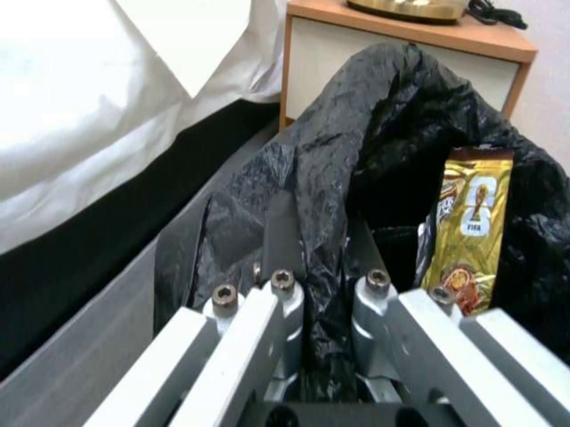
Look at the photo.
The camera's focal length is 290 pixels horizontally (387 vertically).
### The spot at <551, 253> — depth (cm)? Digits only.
18.1

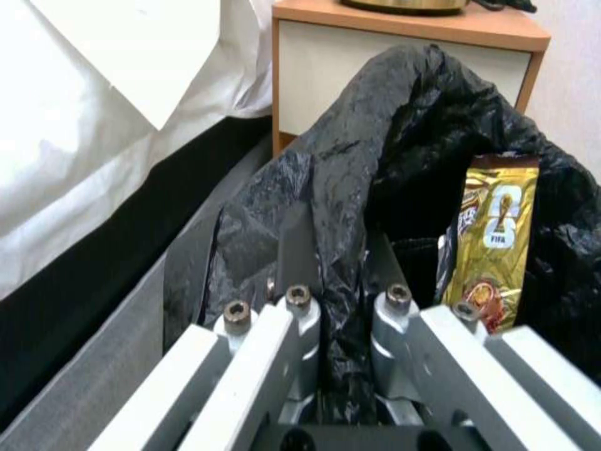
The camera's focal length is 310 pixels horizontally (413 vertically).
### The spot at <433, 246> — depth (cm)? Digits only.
18.4

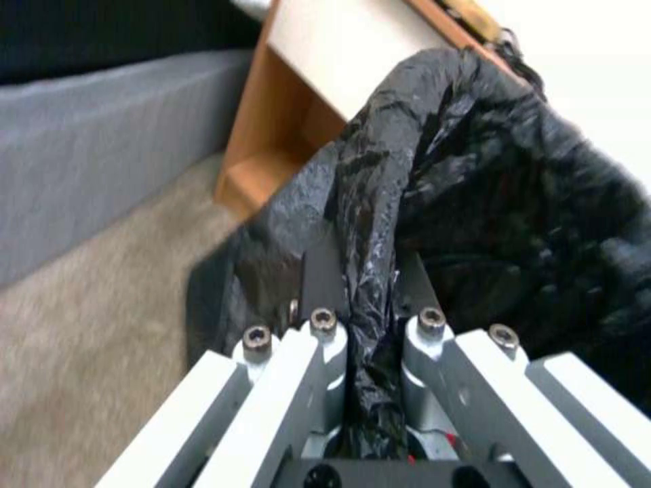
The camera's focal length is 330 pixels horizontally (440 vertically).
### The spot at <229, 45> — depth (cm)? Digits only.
61.0

